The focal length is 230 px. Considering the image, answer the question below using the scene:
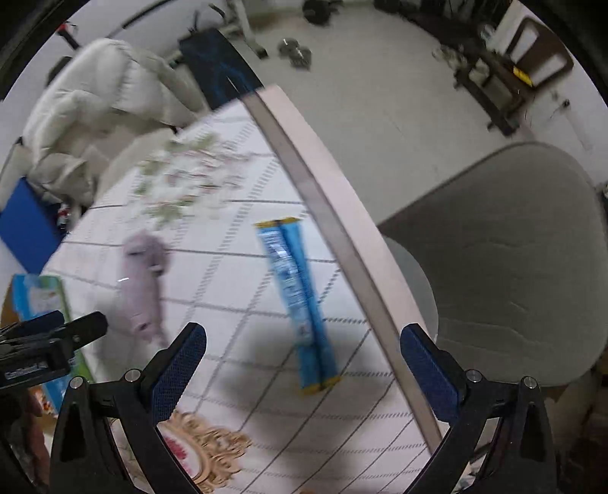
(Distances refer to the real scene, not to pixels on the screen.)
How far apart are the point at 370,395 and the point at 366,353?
0.163 feet

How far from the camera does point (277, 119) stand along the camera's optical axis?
0.243 meters

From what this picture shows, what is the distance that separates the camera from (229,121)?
0.247 m

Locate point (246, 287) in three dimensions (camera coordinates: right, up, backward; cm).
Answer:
(-5.5, -2.9, -22.7)

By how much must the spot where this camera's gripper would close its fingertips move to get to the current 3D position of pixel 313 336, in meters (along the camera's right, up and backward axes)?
(0.009, -0.032, -0.070)

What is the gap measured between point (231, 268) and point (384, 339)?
170mm

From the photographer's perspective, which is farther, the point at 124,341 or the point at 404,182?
the point at 404,182

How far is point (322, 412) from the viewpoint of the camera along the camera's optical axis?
0.210 metres

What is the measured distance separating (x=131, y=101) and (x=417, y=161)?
1.169m

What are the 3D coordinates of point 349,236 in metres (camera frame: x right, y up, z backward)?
(0.047, 0.022, -0.227)

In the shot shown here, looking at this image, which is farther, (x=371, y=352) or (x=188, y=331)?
(x=371, y=352)

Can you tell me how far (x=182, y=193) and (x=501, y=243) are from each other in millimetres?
421

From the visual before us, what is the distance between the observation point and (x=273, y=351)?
220 millimetres

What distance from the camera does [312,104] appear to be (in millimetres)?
1000

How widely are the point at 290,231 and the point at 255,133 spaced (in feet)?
0.427

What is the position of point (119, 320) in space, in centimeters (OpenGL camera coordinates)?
(-24.0, -8.2, -23.1)

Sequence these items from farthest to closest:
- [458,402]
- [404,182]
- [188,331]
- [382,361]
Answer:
[404,182]
[382,361]
[188,331]
[458,402]

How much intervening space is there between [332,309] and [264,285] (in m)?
0.070

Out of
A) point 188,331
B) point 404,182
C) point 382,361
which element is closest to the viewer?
point 188,331

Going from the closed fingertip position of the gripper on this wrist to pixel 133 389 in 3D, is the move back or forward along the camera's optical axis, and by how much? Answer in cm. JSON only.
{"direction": "back", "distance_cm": 7.6}

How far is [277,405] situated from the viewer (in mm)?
214

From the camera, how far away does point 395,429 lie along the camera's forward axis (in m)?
0.202

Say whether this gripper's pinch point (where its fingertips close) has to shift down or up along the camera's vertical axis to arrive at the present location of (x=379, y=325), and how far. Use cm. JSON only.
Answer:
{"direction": "down", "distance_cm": 3.0}

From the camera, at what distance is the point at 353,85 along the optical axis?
100.6 centimetres

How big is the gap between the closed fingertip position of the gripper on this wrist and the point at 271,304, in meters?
0.101

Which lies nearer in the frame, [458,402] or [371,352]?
[458,402]

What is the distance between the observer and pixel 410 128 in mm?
967
